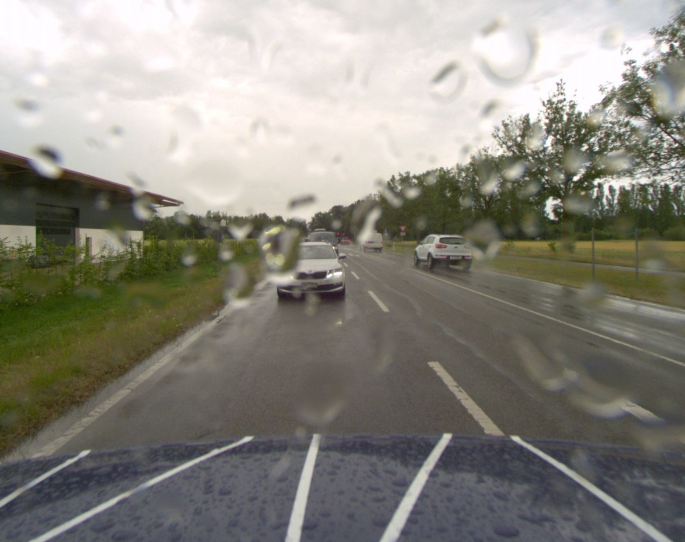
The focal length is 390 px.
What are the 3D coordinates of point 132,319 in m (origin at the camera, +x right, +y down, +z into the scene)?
(-5.03, 1.14, 8.97)

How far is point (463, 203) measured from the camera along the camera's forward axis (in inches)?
1798

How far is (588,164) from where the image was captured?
29949 mm

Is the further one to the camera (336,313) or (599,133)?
(599,133)

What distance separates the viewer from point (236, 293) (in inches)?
430

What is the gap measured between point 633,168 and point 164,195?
43709 millimetres

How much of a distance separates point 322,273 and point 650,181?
19.3m

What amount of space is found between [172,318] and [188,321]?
1.25 feet

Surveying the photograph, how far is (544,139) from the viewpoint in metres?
27.5

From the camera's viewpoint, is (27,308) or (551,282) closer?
(27,308)

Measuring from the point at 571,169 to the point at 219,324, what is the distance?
27.3 metres

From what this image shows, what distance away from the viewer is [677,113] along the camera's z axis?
18249 mm

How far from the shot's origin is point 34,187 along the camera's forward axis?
30.1 m

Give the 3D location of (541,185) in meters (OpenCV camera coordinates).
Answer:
(14.39, -6.31, 28.76)

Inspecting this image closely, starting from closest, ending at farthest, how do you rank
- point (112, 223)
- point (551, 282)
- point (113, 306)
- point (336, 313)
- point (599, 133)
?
point (336, 313) < point (113, 306) < point (551, 282) < point (599, 133) < point (112, 223)

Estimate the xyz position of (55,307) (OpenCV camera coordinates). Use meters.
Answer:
(-7.63, 0.96, 9.82)

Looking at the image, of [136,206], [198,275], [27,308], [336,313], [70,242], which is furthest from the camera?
[136,206]

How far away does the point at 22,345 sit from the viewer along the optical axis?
724 centimetres

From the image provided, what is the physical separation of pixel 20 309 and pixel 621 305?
14949mm

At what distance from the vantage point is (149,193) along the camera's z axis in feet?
133

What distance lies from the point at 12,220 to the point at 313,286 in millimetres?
31233

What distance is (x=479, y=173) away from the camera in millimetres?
38708

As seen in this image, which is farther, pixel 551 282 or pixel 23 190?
pixel 23 190
